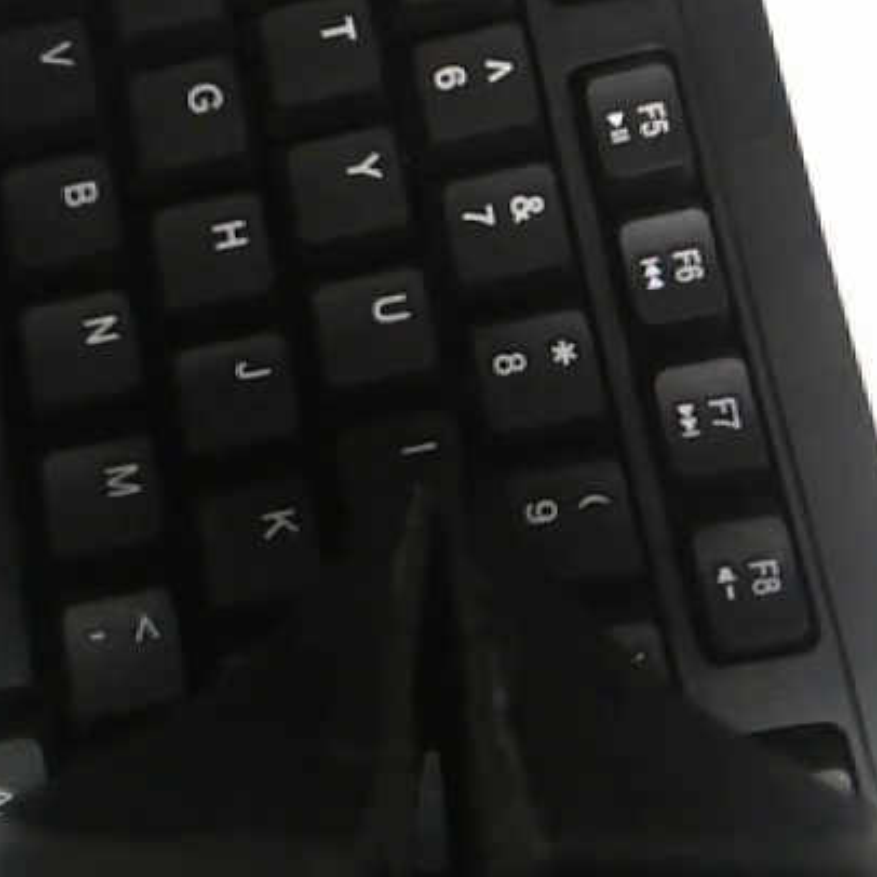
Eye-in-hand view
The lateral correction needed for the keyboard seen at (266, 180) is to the left.
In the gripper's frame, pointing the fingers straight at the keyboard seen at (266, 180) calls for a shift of 2.2 cm to the left and 4.1 cm up.
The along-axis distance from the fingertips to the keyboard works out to 3.7 cm.
